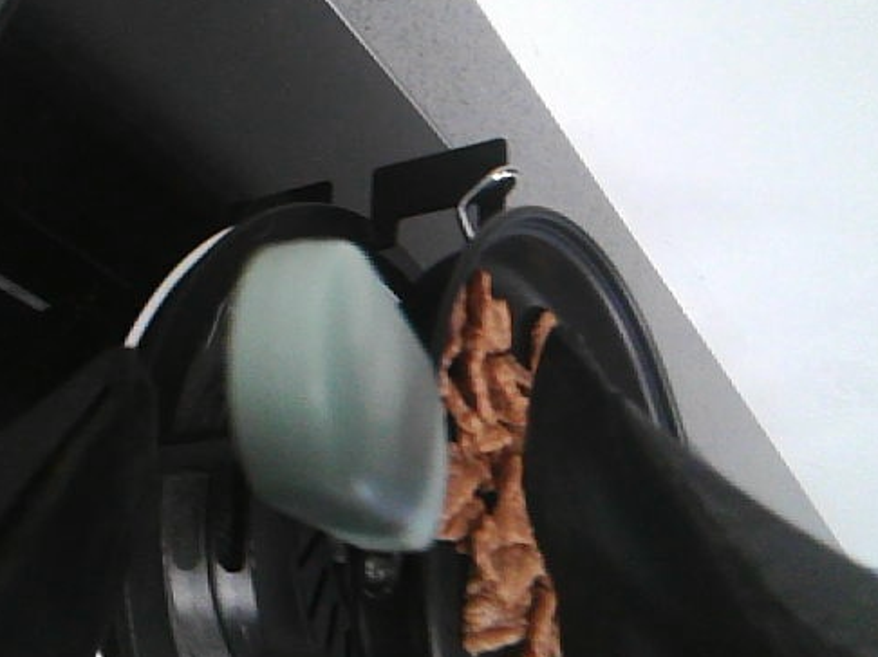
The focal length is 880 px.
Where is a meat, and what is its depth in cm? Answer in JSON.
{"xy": [512, 598], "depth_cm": 20.5}
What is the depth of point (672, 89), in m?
0.470
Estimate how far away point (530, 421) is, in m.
0.121
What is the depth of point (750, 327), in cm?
66.2
